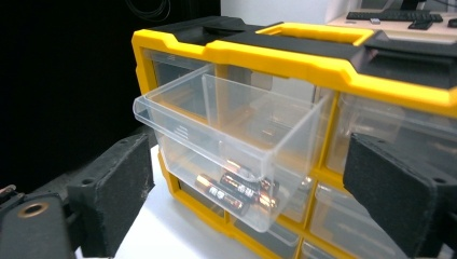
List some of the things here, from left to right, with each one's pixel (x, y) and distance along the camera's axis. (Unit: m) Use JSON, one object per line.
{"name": "battery", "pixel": [225, 196], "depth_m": 0.177}
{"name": "battery", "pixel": [241, 187], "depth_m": 0.159}
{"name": "clear plastic drawer", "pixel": [248, 149], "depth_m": 0.122}
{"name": "yellow black storage organizer", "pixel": [253, 126], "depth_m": 0.215}
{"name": "clear plastic drawer", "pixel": [279, 240], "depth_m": 0.322}
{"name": "clear plastic drawer", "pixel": [294, 209], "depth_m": 0.269}
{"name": "clear plastic drawer", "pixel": [338, 219], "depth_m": 0.233}
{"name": "black keyboard", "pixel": [386, 15], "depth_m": 1.291}
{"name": "clear plastic drawer", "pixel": [431, 138], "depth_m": 0.151}

